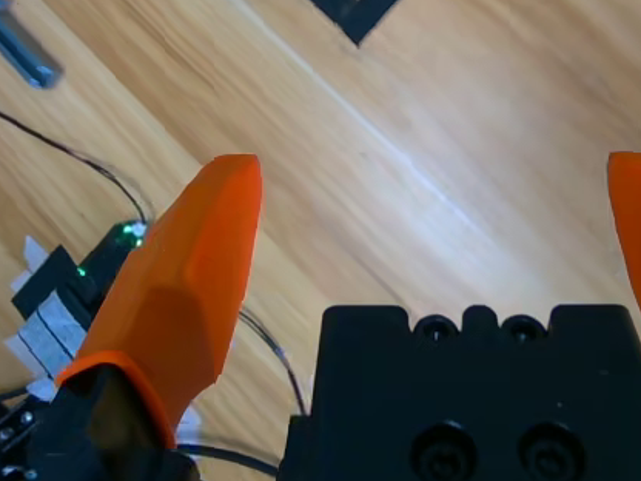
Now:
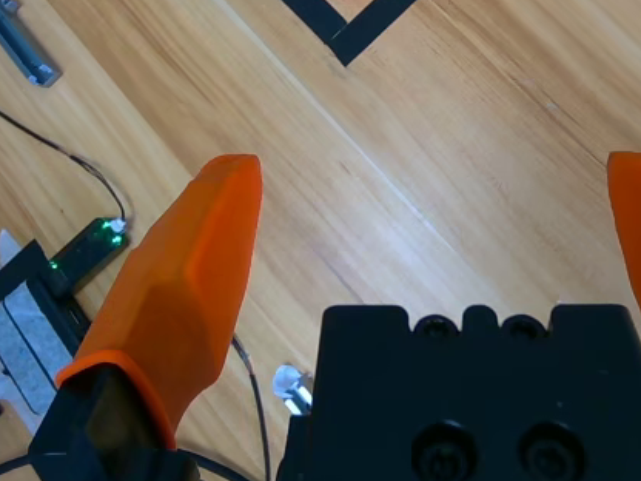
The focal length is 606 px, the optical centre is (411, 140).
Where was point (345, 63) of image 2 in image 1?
[358, 43]
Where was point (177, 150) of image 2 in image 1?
[192, 148]
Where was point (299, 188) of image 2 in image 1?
[320, 181]
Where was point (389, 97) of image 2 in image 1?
[407, 78]
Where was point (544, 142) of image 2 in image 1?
[582, 118]
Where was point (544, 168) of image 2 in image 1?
[583, 147]
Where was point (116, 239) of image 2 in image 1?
[139, 244]
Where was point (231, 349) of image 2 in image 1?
[267, 348]
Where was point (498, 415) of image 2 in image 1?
on the gripper
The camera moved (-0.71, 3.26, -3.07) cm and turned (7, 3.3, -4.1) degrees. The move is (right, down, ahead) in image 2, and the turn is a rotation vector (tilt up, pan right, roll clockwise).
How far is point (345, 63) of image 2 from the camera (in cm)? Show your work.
In image 1: (358, 43)
Lens distortion: small
Without the rotation = (358, 43) rotated by (-7, -3.3, 4.1) degrees = (328, 113)
Parallax in y = 113 - 63 = 50 px
Pixels from centre = 113 - 140 = -27 px
Depth = (focal length * move down - pixels from centre * move ahead) / parallax = (606 * 3.26 - (-27) * (-3.07)) / 50 = (1975.56 - 82.89) / 50 = 1892.67 / 50 = 37.9 cm
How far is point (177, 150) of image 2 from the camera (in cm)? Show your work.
In image 1: (192, 148)
Lens distortion: small
Without the rotation = (192, 148) rotated by (-7, -3.3, 4.1) degrees = (147, 206)
Parallax in y = 206 - 150 = 56 px
Pixels from centre = 206 - 140 = 66 px
Depth = (focal length * move down - pixels from centre * move ahead) / parallax = (606 * 3.26 - 66 * (-3.07)) / 56 = (1975.56 - (-202.62)) / 56 = 2178.18 / 56 = 38.9 cm
